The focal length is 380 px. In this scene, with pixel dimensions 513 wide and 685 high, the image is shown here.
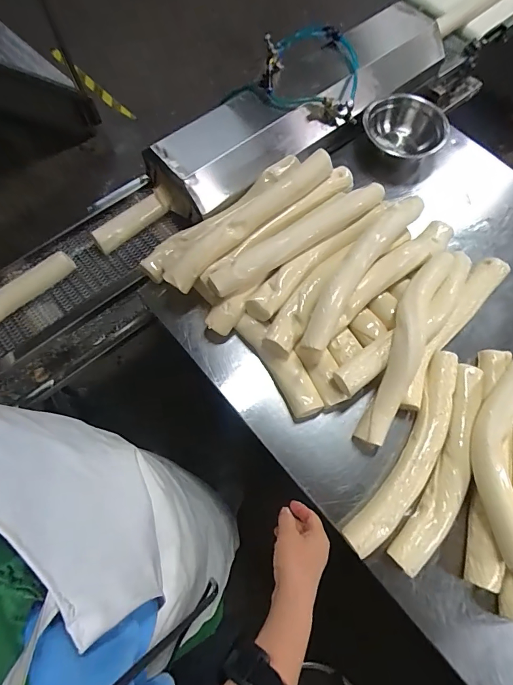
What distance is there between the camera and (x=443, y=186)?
0.82 m

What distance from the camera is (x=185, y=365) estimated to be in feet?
3.16

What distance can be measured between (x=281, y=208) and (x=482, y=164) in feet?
1.60

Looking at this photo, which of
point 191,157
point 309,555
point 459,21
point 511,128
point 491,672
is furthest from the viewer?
point 511,128

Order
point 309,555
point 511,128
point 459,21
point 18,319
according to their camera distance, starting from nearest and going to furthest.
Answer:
point 309,555 → point 18,319 → point 459,21 → point 511,128

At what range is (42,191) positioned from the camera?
1708 mm

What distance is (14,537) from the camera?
0.21 meters

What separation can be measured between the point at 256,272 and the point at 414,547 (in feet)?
1.57

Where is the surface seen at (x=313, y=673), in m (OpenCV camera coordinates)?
(0.179, 1.045, 1.210)

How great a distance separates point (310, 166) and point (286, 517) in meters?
0.59

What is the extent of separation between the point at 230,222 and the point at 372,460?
45.8 cm

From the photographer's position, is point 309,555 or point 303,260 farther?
point 303,260

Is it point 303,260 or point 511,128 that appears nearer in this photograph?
point 303,260

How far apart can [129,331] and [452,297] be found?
62.3 centimetres

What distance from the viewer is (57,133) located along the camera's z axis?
1425mm

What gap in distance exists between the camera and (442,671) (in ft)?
3.84

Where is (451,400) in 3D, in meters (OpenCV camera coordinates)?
(0.318, 0.095, 0.626)

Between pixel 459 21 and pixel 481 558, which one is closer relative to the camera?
pixel 481 558

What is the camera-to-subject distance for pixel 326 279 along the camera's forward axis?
2.108 ft

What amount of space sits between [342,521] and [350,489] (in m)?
0.05

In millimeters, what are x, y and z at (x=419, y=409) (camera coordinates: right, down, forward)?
(266, 110, 626)

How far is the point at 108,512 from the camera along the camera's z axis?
29.4 cm

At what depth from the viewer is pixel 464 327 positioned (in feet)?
2.29
